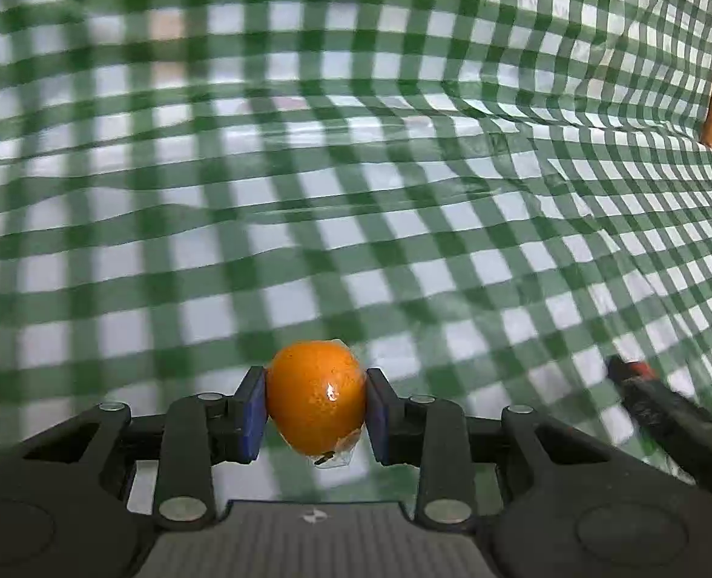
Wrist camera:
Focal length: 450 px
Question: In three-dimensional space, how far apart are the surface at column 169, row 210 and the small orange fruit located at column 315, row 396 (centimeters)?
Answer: Around 26.8 cm, point to point.

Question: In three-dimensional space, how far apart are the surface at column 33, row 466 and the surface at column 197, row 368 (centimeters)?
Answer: Around 22.9 cm, point to point.

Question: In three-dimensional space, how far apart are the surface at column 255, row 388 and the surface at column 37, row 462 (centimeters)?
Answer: Around 6.6 cm, point to point.

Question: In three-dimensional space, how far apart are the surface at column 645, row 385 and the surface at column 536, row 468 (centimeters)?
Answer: Around 20.9 cm, point to point.

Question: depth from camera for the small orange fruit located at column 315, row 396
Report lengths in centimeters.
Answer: About 12.8 cm.

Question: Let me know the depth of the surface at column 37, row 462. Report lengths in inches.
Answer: Around 2.4 in.

